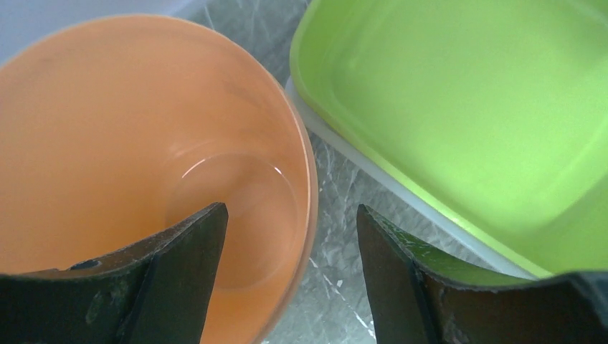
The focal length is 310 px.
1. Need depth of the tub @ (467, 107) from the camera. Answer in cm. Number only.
33.4
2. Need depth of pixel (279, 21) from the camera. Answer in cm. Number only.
46.8
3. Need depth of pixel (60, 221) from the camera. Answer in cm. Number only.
25.4
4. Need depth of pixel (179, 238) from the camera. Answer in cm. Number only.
9.9
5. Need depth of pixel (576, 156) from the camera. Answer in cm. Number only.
31.7
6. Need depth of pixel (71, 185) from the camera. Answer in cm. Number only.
26.0
